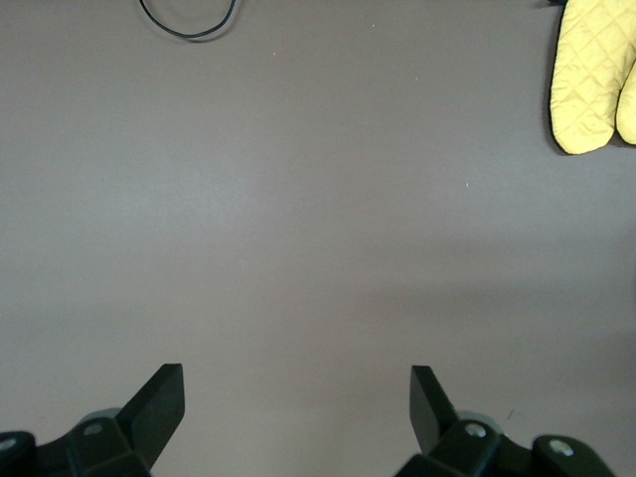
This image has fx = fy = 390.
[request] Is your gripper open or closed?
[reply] The gripper is open, with its two fingers wide apart.
[request] How far from the camera would you say the mitts at pixel (594, 79) is? (Unit: cm) Roughly is fine. Number only.
[reply] 57
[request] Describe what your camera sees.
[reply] A mostly bare grey surface with a yellow quilted mitt at the top right, a loop of black cable at the top left, and two black gripper fingers along the bottom edge.
[request] Give me the depth of pixel (523, 118). (Unit: cm) Roughly is fine. Number only.
[reply] 59
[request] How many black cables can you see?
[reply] There is one black cable.
[request] Is pixel (164, 145) less than 26 centimetres from the camera? (Y/N)
[reply] N
